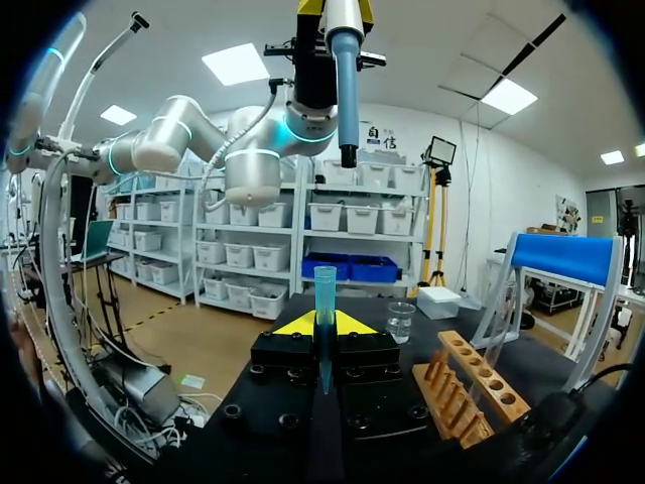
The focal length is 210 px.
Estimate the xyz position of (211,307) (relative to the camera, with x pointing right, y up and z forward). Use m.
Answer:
(-1.342, -0.826, 2.105)

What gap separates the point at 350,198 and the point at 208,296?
1.973 metres

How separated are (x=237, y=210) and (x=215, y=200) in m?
0.704

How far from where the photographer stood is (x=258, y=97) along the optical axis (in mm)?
2246

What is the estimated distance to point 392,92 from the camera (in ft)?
6.589

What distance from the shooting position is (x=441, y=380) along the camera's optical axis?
0.828 ft

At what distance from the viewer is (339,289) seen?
7.340 ft

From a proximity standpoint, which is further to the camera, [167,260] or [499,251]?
[167,260]

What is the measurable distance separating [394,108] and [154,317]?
372.5cm

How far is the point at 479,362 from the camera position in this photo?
0.198 meters

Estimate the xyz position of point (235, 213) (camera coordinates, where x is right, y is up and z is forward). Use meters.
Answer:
(-0.929, 0.227, 2.012)

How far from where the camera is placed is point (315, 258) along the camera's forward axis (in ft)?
7.444

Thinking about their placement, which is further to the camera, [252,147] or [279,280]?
[279,280]

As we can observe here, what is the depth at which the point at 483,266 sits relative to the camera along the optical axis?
2281 mm

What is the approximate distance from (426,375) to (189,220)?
281.1 cm

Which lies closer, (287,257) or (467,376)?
(467,376)

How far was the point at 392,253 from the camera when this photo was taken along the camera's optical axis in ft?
7.771

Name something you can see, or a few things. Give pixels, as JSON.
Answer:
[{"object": "pipette", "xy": [345, 71]}, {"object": "beaker", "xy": [400, 321]}]
